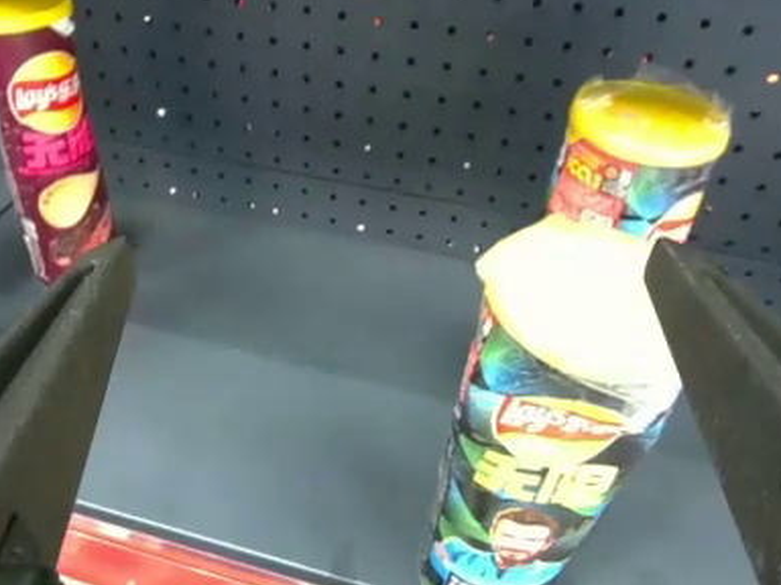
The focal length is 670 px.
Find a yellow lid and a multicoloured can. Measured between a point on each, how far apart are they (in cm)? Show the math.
Yellow lid: pixel (15, 7), depth ≈ 37.3 cm
Multicoloured can: pixel (647, 139), depth ≈ 29.3 cm
Gap in the image plane ≈ 32.8 cm
Depth gap = 37.3 - 29.3 = 8.0 cm
Total distance = sqrt(gap in the image plane^2 + depth gap^2) = sqrt(32.8^2 + 8.0^2) = 33.8 cm
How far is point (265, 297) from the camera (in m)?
0.510
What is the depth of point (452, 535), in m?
0.276
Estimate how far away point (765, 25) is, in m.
0.397
